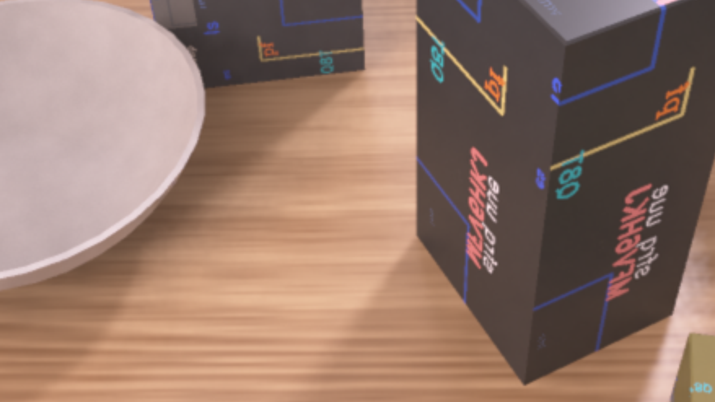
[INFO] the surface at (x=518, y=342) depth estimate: 39.3 cm
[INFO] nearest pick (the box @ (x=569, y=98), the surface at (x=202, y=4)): The box @ (x=569, y=98)
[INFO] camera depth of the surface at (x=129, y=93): 49.4 cm
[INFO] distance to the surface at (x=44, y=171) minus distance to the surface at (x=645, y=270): 9.3 cm
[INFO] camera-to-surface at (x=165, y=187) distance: 41.6 cm
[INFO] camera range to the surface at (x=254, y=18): 49.3 cm
